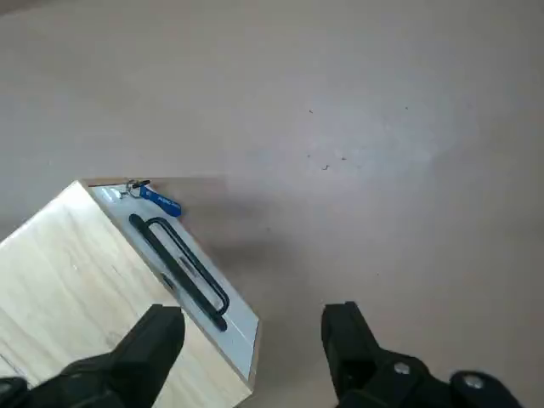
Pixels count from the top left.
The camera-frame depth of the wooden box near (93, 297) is 40.4 cm.
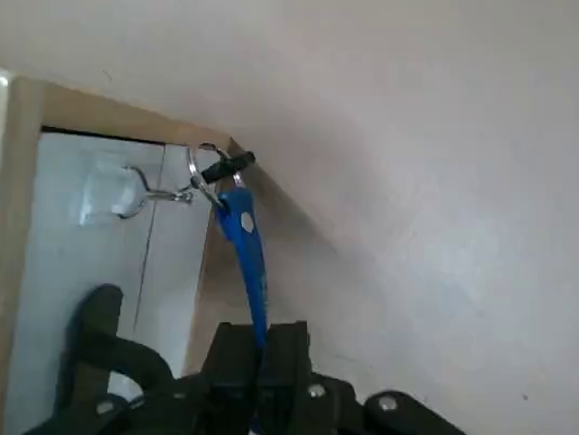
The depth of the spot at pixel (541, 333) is 29.2 cm.
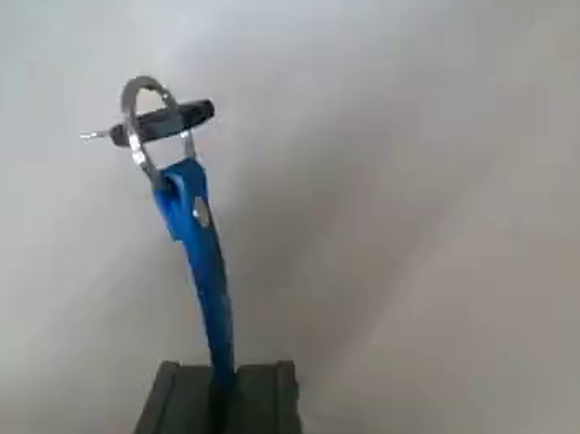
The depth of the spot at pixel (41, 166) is 33.6 cm.
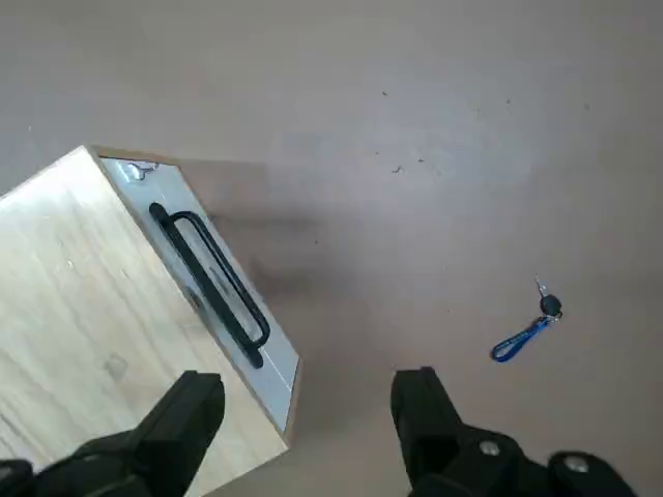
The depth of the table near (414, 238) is 57.3 cm.
